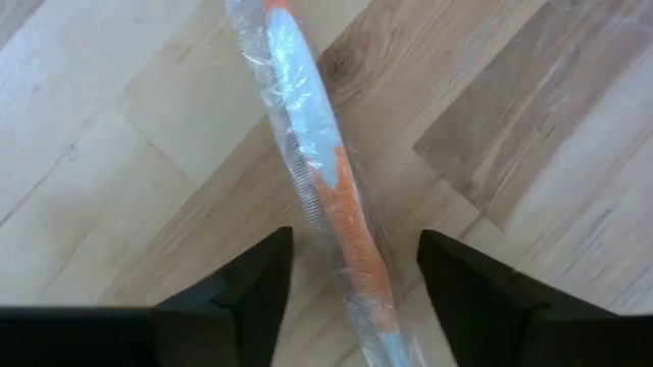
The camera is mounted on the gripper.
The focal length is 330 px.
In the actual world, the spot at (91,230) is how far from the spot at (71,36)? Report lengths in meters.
0.066

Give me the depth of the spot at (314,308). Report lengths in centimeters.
10.0

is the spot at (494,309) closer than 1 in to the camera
no

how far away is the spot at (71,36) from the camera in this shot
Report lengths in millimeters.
111

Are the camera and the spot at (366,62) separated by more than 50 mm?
yes

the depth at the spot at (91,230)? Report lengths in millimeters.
110

